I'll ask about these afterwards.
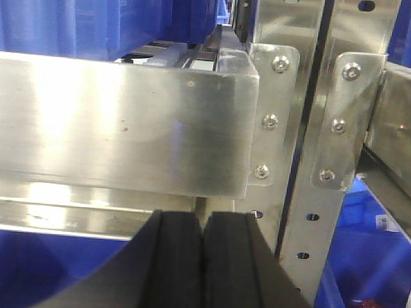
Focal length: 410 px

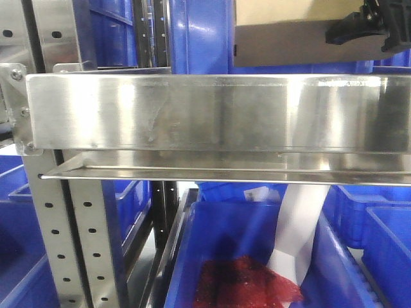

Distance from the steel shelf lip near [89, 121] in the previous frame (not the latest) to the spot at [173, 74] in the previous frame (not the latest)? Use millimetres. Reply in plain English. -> Straight line: 47 mm.
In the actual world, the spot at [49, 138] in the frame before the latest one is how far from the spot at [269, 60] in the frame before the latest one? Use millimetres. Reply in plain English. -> It comes to 178 mm.
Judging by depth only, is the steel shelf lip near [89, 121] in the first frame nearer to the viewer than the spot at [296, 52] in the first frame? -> yes
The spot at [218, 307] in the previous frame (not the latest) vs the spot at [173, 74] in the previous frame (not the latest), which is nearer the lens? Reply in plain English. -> Should be the spot at [218, 307] in the previous frame (not the latest).
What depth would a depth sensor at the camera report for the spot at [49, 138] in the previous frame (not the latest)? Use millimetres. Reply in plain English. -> 202 mm.
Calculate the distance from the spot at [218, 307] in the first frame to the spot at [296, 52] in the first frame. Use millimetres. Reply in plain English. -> Around 263 mm.
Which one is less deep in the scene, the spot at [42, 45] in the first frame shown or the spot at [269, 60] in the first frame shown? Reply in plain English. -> It's the spot at [42, 45] in the first frame shown.
